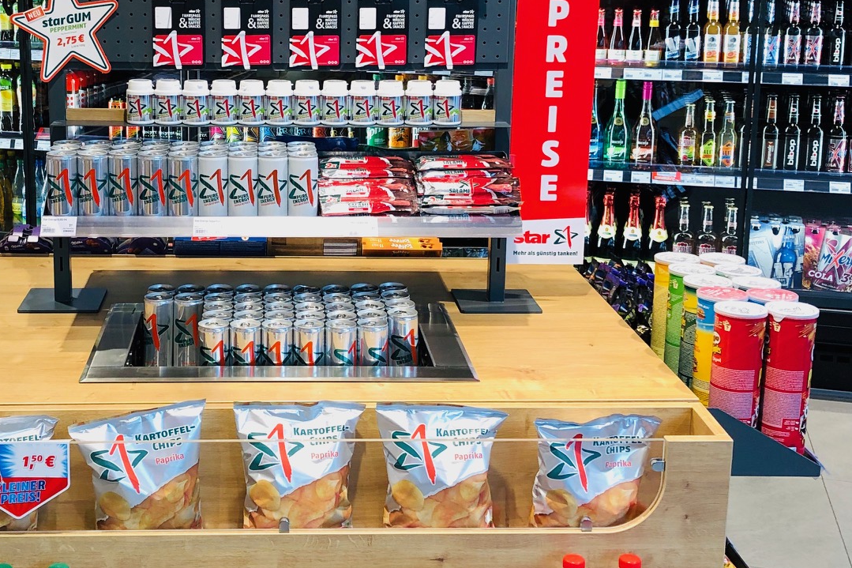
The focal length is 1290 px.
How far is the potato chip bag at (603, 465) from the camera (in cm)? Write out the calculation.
Endpoints: (534, 422), (660, 422)
Physical span ≈ 18.7 cm
Span in pixels = 660 - 534 = 126 px
Depth = focal length · physical span / span in pixels = 1290 · 18.7 / 126 = 191.5 cm
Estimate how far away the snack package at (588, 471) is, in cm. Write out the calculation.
Endpoints: (534, 424), (659, 424)
Physical span ≈ 18.5 cm
Span in pixels = 659 - 534 = 125 px
Depth = focal length · physical span / span in pixels = 1290 · 18.5 / 125 = 190.9 cm
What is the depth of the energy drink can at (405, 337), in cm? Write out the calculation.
Endpoints: (406, 301), (409, 365)
Physical span ≈ 11.4 cm
Span in pixels = √((409 - 406)² + (365 - 301)²) = 64 px
Depth = focal length · physical span / span in pixels = 1290 · 11.4 / 64 = 229.8 cm
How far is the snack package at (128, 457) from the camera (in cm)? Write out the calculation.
Endpoints: (68, 429), (201, 429)
Physical span ≈ 19.6 cm
Span in pixels = 201 - 68 = 133 px
Depth = focal length · physical span / span in pixels = 1290 · 19.6 / 133 = 190.1 cm
